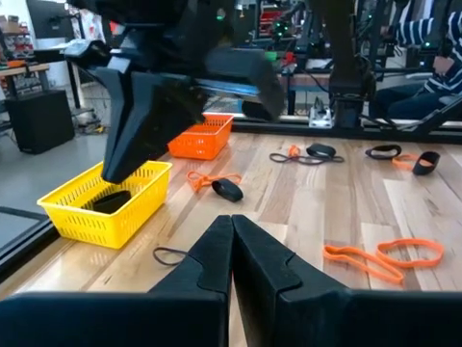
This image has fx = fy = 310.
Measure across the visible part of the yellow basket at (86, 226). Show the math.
Actual span ≈ 16.2 cm
Edge pixels: (61, 234), (169, 168)
Span in pixels = √((169 − 61)² + (234 − 168)²) = 127 px
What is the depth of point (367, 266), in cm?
32.0
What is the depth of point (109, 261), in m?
0.35
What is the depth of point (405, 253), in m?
0.34
